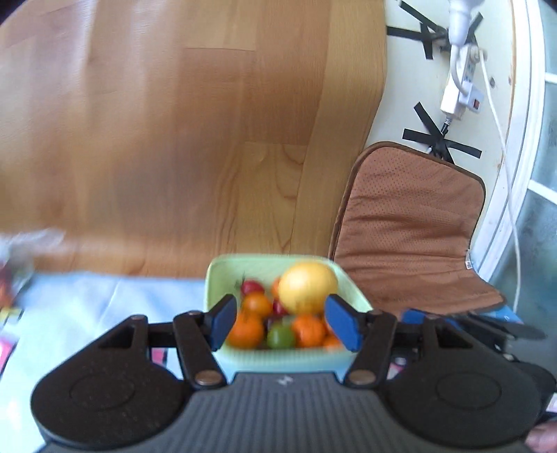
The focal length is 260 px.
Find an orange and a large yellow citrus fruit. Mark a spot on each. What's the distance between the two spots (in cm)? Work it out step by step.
Orange: at (308, 328), depth ~ 24.7 cm
Large yellow citrus fruit: at (304, 286), depth ~ 26.2 cm
Gap in the image plane ~ 3.9 cm
Depth gap = 26.2 - 24.7 = 1.5 cm
Straight-line distance = sqrt(gap in the image plane**2 + depth gap**2) = sqrt(3.9**2 + 1.5**2) = 4.2 cm
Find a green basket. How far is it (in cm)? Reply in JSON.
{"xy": [227, 269], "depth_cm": 32.8}
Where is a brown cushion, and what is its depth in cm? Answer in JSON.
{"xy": [410, 209], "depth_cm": 41.8}
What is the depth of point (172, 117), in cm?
27.8
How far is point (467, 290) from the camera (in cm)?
40.2
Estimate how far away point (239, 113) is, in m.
0.29
